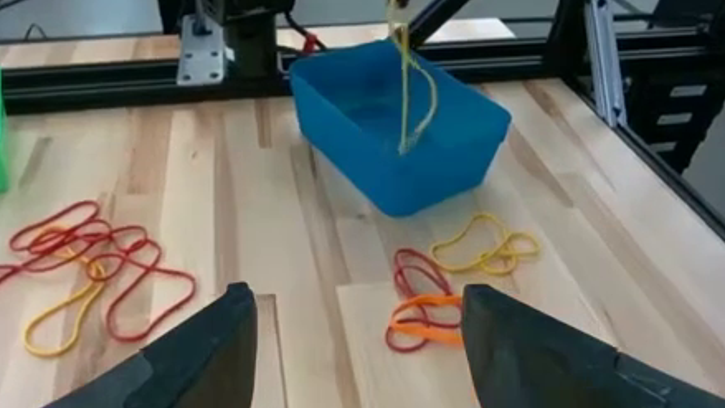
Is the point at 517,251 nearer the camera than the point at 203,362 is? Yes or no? No
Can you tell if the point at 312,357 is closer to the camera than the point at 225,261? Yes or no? Yes
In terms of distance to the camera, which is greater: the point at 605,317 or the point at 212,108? the point at 212,108
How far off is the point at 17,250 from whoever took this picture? Approximately 390 mm.
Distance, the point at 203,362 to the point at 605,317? Around 370 mm, point to point.
